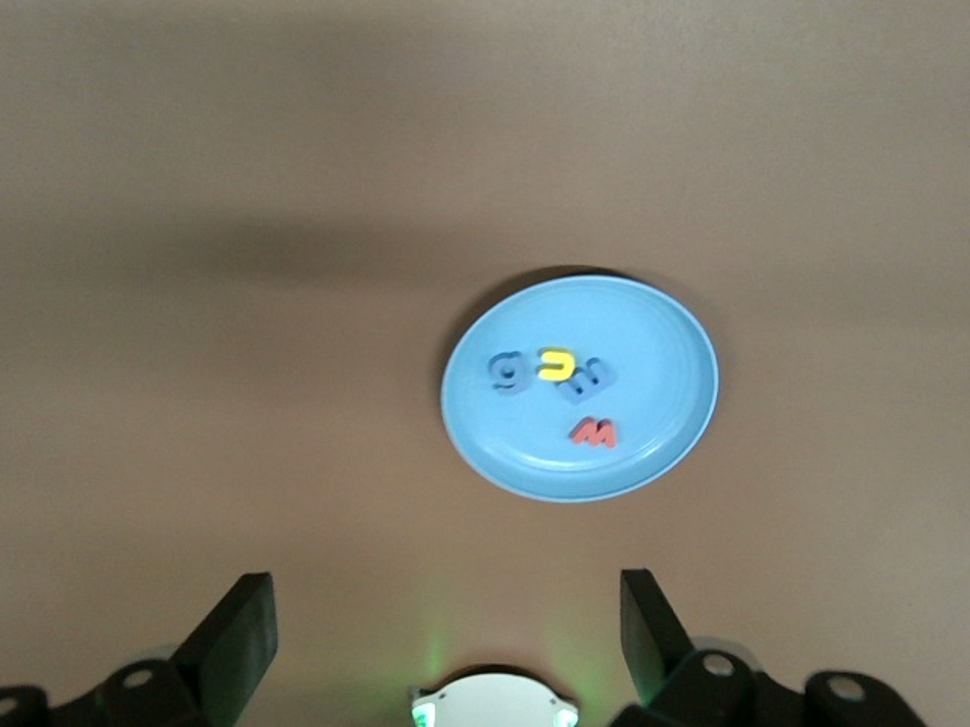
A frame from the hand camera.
[request] What forward distance along the gripper's pointing direction separates the fingertips from the blue plate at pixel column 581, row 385? No need to be exact. Reply in plain English.
[reply] 27 centimetres.
[request] Is the blue plate positioned to the left or right of the gripper in this frame? Reply in plain English.
[reply] Easy: right.
